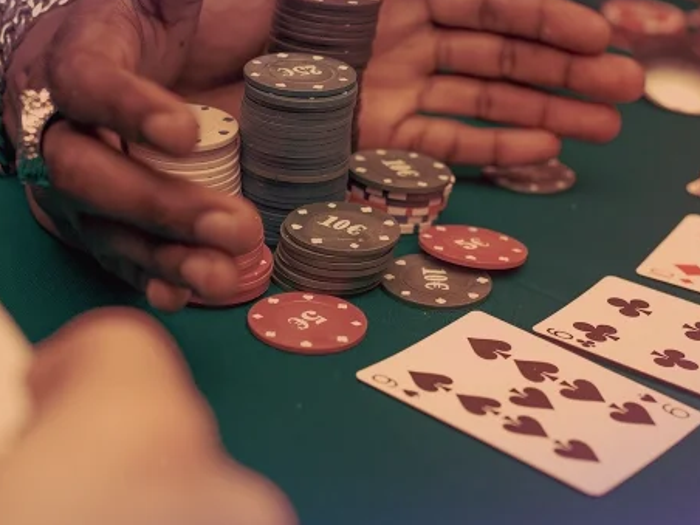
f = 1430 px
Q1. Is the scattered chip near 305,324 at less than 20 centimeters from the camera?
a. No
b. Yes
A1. a

